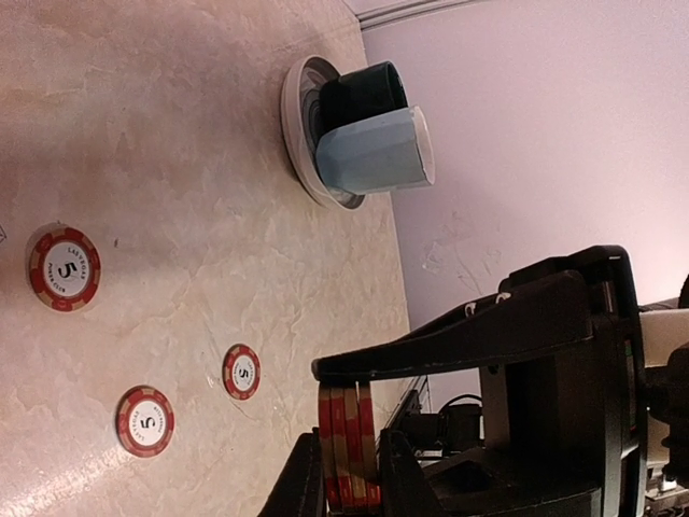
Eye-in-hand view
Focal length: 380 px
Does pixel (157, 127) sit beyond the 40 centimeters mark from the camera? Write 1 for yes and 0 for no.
0
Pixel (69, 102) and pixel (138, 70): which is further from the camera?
Pixel (138, 70)
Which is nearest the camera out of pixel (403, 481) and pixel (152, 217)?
Pixel (403, 481)
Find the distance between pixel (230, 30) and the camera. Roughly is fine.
Approx. 29 centimeters
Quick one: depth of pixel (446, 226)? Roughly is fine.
Approx. 71 centimeters
